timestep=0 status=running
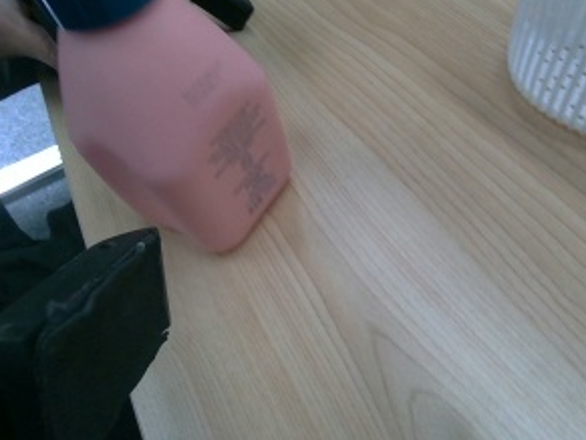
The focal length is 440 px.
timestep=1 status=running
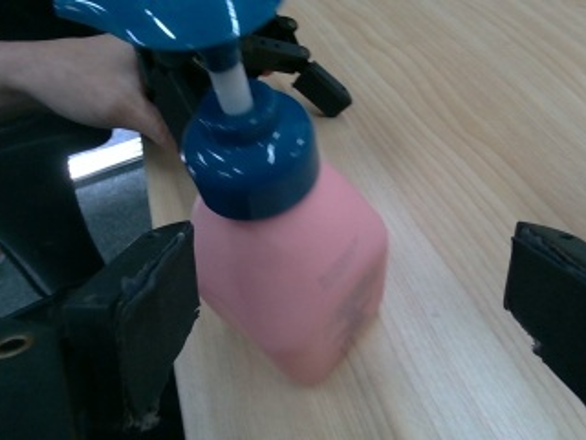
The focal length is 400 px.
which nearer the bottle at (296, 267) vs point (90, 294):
point (90, 294)
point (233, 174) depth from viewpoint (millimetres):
102
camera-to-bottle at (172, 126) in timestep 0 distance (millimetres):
157
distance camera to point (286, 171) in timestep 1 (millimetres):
104
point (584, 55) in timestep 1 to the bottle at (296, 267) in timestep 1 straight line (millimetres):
323
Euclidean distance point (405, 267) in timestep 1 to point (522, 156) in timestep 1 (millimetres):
114
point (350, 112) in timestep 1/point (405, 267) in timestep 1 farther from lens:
point (350, 112) in timestep 1
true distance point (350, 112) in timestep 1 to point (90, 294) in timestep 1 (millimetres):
263
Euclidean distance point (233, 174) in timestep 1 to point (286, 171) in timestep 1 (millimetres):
14
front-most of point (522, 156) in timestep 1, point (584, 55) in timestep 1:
point (522, 156) in timestep 1
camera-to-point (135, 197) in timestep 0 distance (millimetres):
196
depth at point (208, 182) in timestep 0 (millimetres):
176
